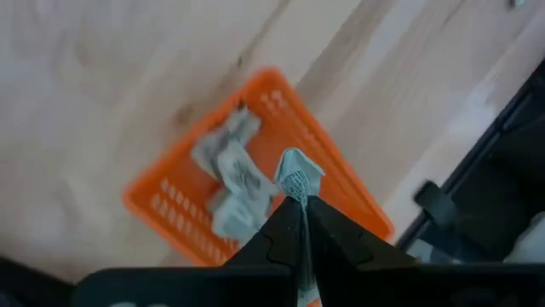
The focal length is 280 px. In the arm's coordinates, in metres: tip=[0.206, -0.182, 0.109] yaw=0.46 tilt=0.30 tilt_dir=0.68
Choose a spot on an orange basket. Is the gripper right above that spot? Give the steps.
Orange basket: pixel (167, 196)
Spot straight below the gripper: (248, 144)
Gap right in the image ≈ -0.058 m
Gap up in the image ≈ -0.027 m
Image right, in the arm's axes = (cos(yaw), sin(yaw)) = (cos(0.46), sin(0.46)) = (0.896, 0.444)
Image up, in the arm's axes = (-sin(yaw), cos(yaw)) = (-0.444, 0.896)
Move = gap right × image right + gap up × image up = -0.058 × (0.896, 0.444) + (-0.027) × (-0.444, 0.896) = (-0.040, -0.050) m
Goal = tip + move = (0.206, -0.182) + (-0.040, -0.050) = (0.166, -0.232) m
Length of the move = √((-0.040)² + (-0.050)²) = 0.064 m
Lined up (within 0.02 m)? 0.064 ≥ 0.02, so no
